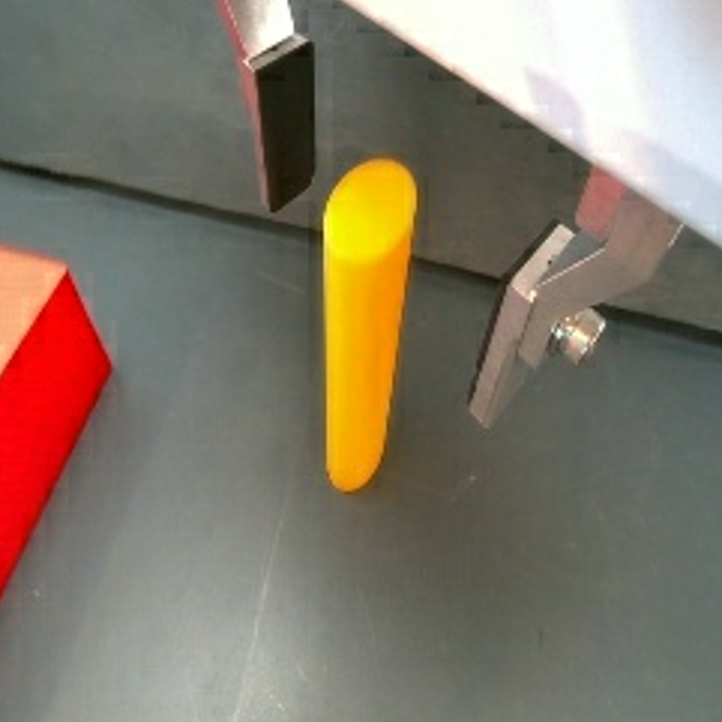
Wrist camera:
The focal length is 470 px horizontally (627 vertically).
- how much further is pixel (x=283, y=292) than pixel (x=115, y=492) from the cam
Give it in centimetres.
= 5.8
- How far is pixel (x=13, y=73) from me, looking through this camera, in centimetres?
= 27.3
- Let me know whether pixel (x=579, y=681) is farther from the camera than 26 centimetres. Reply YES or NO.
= NO
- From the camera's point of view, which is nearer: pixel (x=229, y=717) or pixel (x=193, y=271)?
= pixel (x=229, y=717)
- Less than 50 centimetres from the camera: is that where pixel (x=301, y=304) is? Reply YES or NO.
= YES
